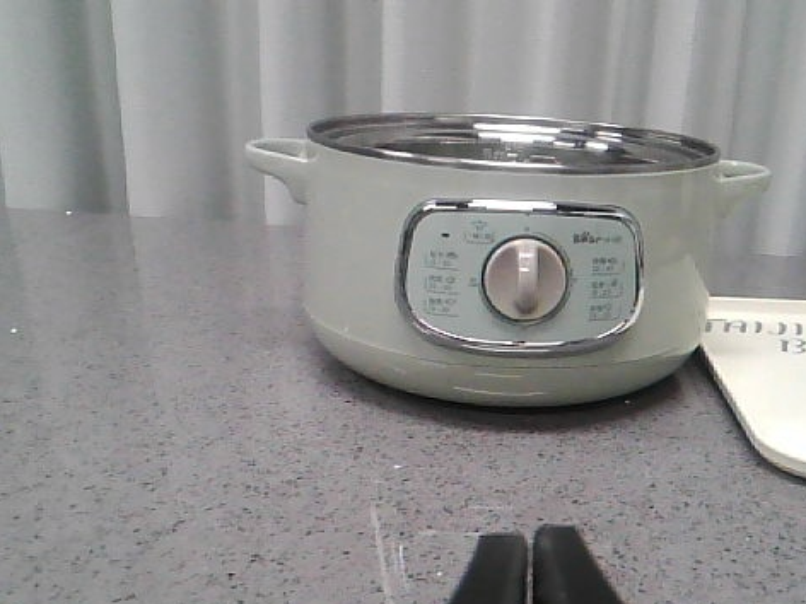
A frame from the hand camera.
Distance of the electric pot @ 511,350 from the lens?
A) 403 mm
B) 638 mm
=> A) 403 mm
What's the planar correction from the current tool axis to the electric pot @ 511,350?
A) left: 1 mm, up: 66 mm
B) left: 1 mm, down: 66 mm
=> B) left: 1 mm, down: 66 mm
